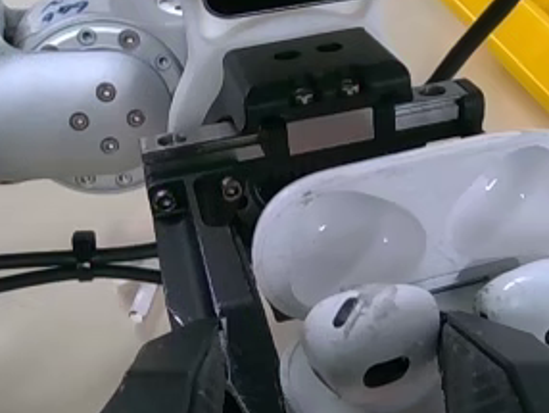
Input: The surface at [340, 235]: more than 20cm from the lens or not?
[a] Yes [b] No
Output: [b]
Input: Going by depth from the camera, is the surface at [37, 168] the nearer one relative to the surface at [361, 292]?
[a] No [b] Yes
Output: [a]
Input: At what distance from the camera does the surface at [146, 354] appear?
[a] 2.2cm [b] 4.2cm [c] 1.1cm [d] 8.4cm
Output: [d]
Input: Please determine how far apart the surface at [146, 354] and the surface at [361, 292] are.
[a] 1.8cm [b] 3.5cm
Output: [b]
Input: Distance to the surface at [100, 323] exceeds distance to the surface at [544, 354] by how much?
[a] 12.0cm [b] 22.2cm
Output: [b]
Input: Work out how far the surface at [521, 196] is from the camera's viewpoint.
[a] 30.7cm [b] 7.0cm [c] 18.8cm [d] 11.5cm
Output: [d]
